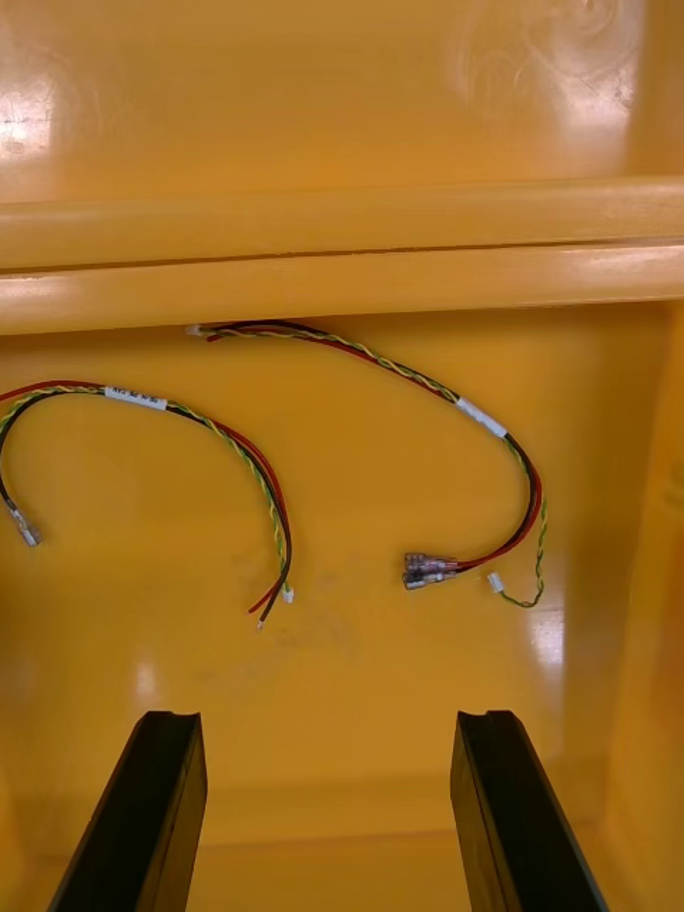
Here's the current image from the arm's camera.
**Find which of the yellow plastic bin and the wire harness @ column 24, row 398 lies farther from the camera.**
The more distant is the wire harness.

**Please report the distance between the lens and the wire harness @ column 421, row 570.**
Approximately 24.0 cm.

